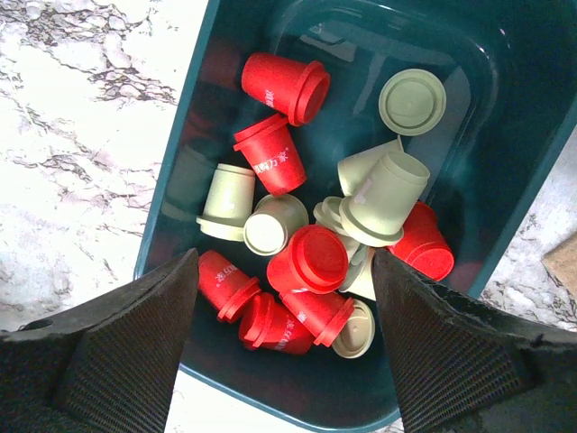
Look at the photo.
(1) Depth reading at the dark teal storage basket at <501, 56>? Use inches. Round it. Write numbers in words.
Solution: Seven inches.
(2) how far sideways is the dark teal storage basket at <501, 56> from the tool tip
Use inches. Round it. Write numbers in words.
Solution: Five inches right.
